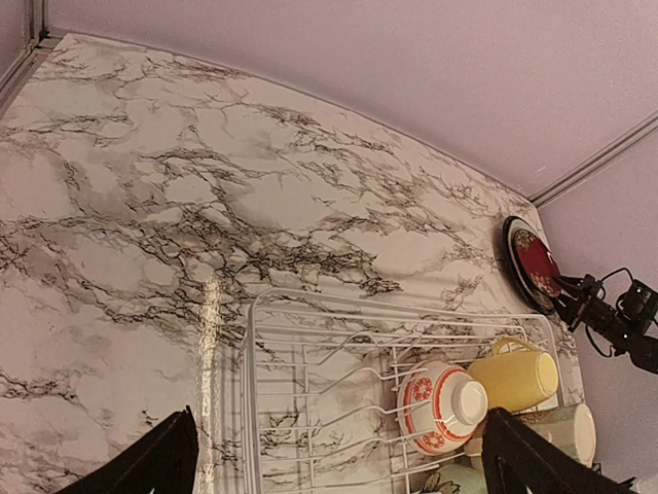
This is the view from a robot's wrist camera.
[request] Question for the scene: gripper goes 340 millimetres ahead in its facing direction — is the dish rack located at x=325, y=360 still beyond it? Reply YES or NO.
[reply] NO
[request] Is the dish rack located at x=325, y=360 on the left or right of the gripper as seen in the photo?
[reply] left
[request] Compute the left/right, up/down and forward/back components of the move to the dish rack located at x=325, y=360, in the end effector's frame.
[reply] 12 millimetres left, 158 millimetres down, 208 millimetres forward
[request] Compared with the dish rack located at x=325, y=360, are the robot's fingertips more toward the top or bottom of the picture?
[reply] bottom
